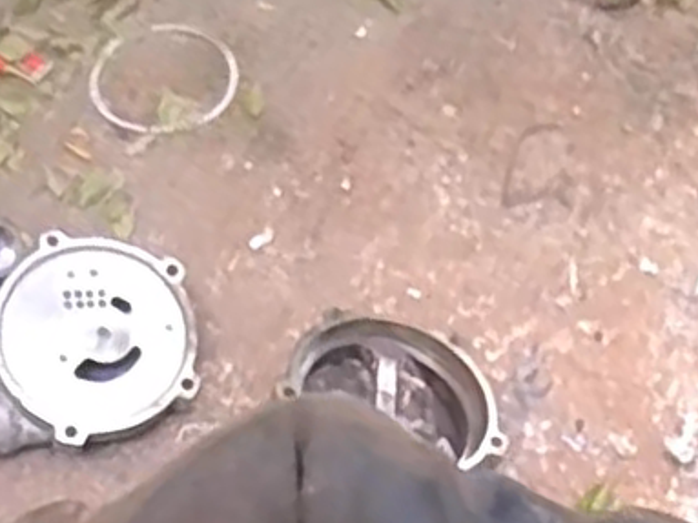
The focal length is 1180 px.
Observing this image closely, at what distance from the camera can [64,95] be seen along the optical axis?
1.16 metres

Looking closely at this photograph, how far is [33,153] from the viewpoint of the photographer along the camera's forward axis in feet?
3.64

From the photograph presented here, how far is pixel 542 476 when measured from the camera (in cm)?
95.8

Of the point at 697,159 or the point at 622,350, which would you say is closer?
the point at 622,350

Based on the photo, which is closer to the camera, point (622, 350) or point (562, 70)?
point (622, 350)

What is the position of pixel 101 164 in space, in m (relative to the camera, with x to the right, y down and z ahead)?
(-0.234, -0.091, 1.105)

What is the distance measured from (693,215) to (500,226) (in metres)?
0.18

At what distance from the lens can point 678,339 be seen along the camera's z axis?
3.359 feet

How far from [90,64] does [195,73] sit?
10.8cm

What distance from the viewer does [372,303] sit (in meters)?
1.03

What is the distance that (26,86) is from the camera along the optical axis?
116.0cm

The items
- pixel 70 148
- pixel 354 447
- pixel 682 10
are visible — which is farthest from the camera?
pixel 682 10

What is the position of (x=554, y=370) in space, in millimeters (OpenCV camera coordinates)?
(172, 92, 1004)

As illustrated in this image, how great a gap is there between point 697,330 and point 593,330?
87 mm

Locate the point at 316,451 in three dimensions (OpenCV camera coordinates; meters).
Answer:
(-0.004, 0.024, 0.149)

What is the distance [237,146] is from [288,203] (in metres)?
0.08

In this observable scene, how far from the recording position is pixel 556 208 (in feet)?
3.61

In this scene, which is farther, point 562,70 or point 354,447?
point 562,70

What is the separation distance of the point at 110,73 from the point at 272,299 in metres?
0.32

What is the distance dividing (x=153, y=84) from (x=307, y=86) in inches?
5.99

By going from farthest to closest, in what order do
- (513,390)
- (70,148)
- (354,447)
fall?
(70,148), (513,390), (354,447)

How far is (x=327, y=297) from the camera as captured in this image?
1034 mm

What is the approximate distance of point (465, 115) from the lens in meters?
1.16
